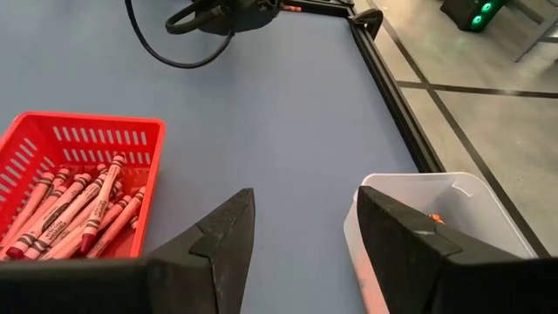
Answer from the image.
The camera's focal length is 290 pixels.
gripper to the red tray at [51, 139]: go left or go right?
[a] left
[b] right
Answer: [a] left
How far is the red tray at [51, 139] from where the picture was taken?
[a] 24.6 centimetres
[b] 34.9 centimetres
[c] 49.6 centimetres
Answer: [a] 24.6 centimetres
